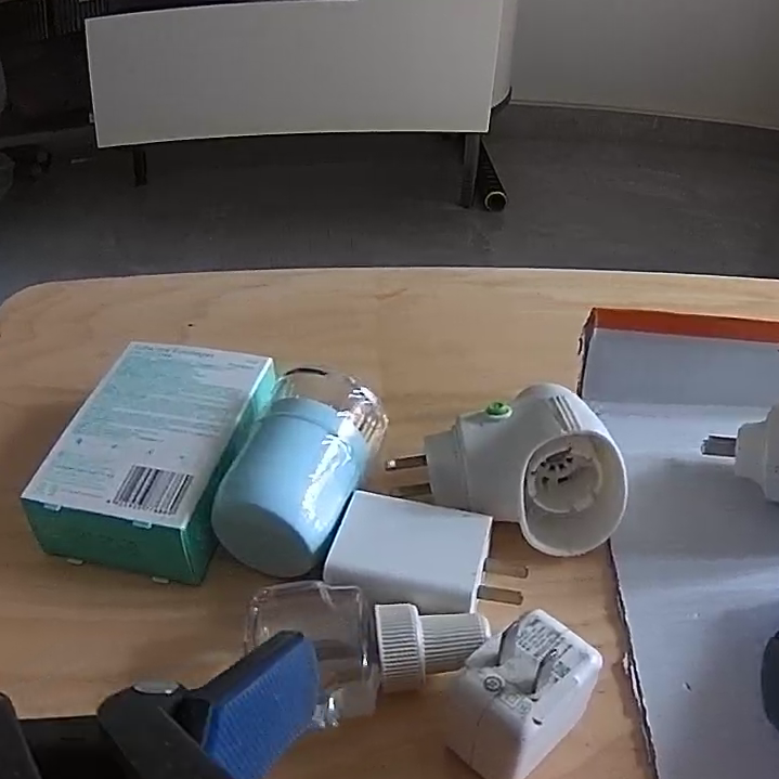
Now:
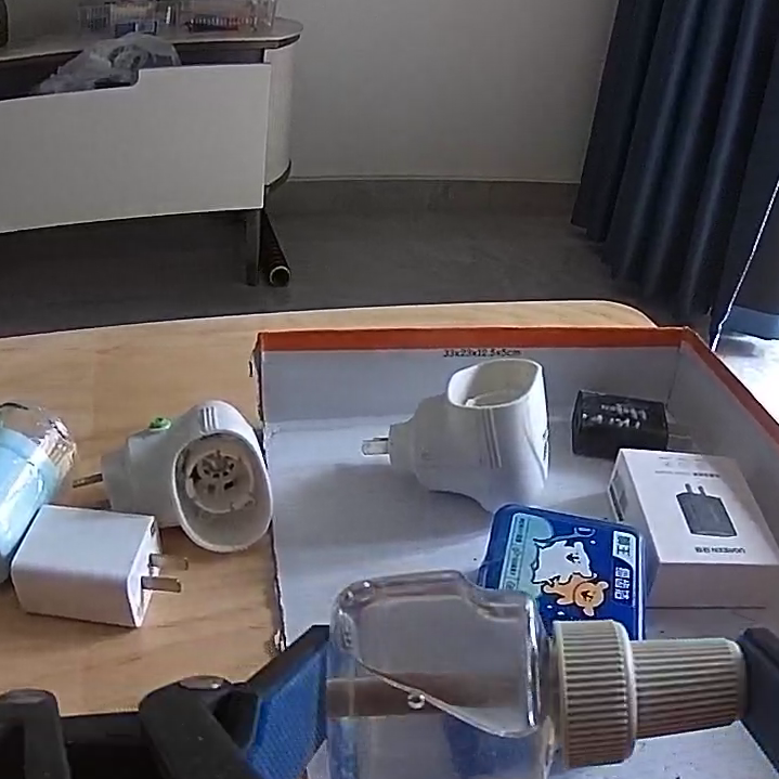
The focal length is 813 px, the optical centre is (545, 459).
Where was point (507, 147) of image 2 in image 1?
[728, 90]
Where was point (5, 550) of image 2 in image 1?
[315, 544]
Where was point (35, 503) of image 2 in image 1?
[346, 489]
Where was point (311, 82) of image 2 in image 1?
[530, 7]
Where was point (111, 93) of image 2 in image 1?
[332, 5]
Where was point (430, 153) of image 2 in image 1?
[650, 88]
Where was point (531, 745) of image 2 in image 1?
out of view
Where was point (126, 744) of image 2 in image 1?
on the gripper
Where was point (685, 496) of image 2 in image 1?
out of view
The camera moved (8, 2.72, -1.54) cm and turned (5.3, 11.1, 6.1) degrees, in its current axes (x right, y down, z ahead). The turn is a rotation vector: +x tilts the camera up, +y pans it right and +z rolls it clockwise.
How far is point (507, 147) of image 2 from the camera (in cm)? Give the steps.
In image 1: (728, 90)
Lens distortion: too large to triangulate
Estimated depth ≈ 168.7 cm
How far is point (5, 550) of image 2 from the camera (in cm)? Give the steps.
In image 1: (315, 544)
Lens distortion: too large to triangulate
Estimated depth ≈ 24.7 cm
